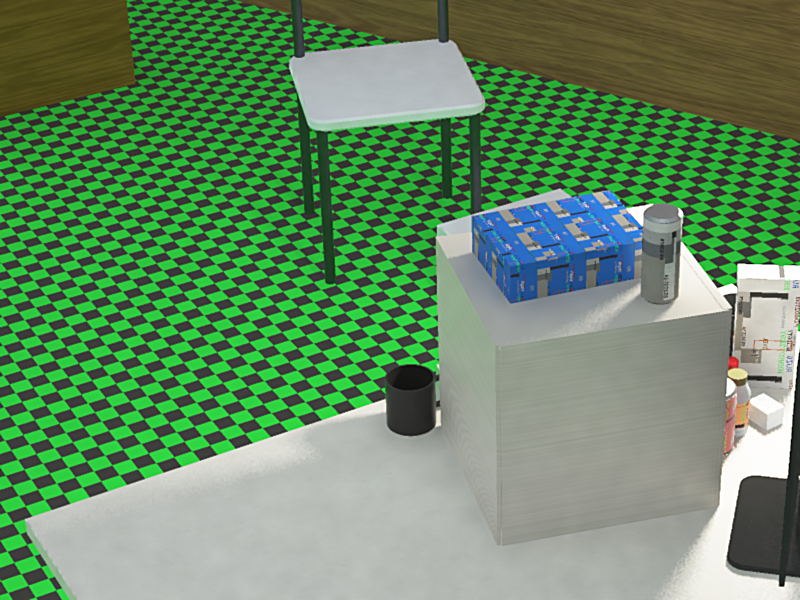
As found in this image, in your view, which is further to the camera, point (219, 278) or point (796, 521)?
point (219, 278)

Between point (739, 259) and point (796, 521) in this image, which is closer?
point (796, 521)

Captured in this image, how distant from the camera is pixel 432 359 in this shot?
474.2 cm

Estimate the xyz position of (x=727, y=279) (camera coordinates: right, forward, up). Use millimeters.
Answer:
(823, 5016, 52)

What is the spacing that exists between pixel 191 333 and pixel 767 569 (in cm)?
236.6

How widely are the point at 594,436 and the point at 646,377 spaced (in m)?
0.112

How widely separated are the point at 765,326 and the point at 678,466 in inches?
14.49

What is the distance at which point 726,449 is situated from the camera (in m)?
3.000

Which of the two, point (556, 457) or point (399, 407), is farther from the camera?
point (399, 407)

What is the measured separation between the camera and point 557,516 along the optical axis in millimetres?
2838

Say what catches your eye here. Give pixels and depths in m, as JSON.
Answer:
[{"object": "box", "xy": [558, 246], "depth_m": 2.774}, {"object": "can", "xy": [661, 253], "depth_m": 2.702}]

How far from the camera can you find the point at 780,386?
3160 mm

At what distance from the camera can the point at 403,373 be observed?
122.44 inches

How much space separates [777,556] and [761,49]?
9.998 feet

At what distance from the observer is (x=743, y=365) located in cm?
314.8

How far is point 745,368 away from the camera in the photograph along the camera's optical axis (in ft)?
10.334

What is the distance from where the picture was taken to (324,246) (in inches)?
197.10

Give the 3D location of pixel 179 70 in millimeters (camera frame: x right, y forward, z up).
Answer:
(-687, 6216, 715)
